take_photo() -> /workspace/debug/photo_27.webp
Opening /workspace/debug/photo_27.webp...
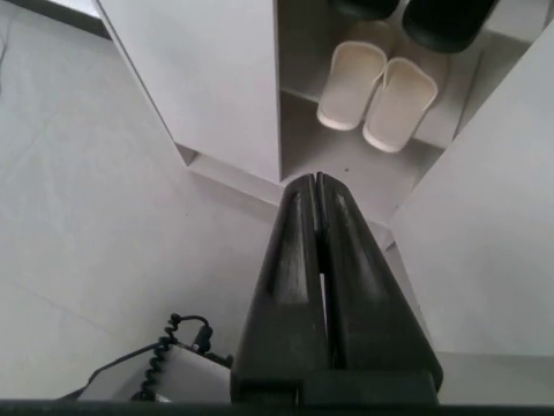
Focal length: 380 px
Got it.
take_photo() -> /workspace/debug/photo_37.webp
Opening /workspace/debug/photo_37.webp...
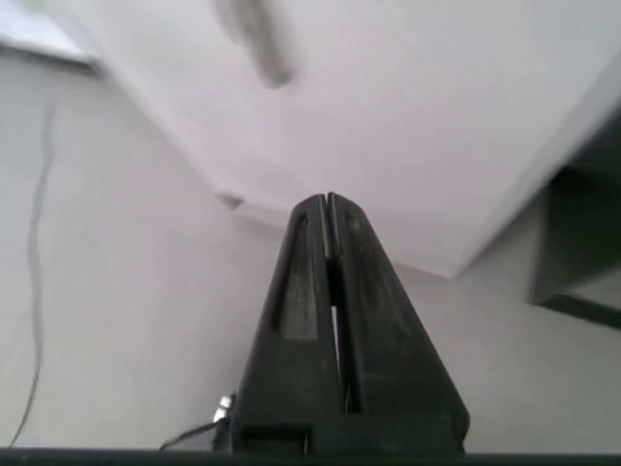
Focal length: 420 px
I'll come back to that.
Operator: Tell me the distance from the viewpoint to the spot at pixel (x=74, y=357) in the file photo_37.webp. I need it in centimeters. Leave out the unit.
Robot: 100.8
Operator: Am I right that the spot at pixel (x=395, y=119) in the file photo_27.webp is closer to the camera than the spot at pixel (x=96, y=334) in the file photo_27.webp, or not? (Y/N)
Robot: Y.
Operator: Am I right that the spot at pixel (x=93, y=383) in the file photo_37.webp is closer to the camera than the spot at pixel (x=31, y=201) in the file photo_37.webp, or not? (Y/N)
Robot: Y.
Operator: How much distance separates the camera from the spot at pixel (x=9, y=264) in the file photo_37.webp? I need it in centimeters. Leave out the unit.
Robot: 109.9
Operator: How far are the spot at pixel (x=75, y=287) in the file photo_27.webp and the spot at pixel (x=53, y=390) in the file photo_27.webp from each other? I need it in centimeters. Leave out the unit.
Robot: 22.5
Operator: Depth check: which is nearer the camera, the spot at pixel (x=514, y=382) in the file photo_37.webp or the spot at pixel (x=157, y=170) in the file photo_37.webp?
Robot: spot at pixel (x=514, y=382) in the file photo_37.webp
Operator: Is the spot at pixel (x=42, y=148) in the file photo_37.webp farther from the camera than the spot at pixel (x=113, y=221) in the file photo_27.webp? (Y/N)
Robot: Y.
